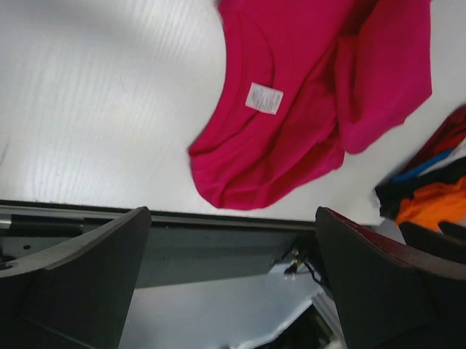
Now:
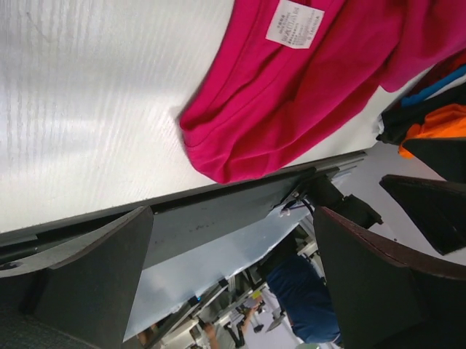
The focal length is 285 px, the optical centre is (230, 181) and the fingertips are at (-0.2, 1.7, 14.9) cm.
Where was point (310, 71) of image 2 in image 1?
[283, 131]
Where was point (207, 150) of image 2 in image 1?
[207, 178]
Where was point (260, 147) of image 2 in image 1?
[248, 183]
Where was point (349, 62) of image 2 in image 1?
[306, 126]
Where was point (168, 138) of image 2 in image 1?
[180, 163]
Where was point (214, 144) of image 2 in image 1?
[212, 174]
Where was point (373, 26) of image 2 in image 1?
[318, 102]
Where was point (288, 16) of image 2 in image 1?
[257, 92]
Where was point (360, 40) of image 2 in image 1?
[311, 111]
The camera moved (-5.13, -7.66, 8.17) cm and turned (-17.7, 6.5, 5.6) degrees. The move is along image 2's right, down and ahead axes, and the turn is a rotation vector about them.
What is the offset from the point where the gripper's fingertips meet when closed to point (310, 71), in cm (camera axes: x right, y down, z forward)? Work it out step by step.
In image 1: (283, 131)
Lens distortion: small
With the camera's turn undone = (283, 131) rotated by (17.7, -6.5, -5.6) degrees = (244, 29)
Parallax in x = 244 − 310 = -66 px
Pixels from centre = 244 − 230 = 14 px
Depth = (focal length × move right − pixels from centre × move ahead) / parallax = (285 × (-5.13) − 14 × 8.17) / (-66) = (-1462.05 − 114.38) / (-66) = -1576.43 / (-66) = 23.9 cm
Right of the camera ≈ 6.8 cm
Down from the camera ≈ -9.3 cm
Offset = (right, down, depth) − fingertips = (6.8, -9.3, 23.9) − (-0.2, 1.7, 14.9) = (7.0, -11.0, 9.0) cm
Between the fingers? no
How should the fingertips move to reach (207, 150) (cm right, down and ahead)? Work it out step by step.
In image 1: (207, 178)
Lens distortion: small
With the camera's turn undone = (207, 178) rotated by (17.7, -6.5, -5.6) degrees = (167, 90)
Parallax in y = 90 − 150 = -60 px
Pixels from centre = 90 − 181 = -91 px
Depth = (focal length × move down − pixels from centre × move ahead) / parallax = (285 × (-7.66) − (-91) × 8.17) / (-60) = (-2183.1 − (-743.47)) / (-60) = -1439.63 / (-60) = 24.0 cm
Right of the camera = (x − centre x) × depth / focal length = (207 − 230) × 24.0 / 285 = -1.9 cm
Down from the camera = (y − centre y) × depth / focal length = (150 − 181) × 24.0 / 285 = -2.6 cm
Offset = (right, down, depth) − fingertips = (-1.9, -2.6, 24.0) − (-0.2, 1.7, 14.9) = (-1.7, -4.3, 9.1) cm
Between the fingers? no
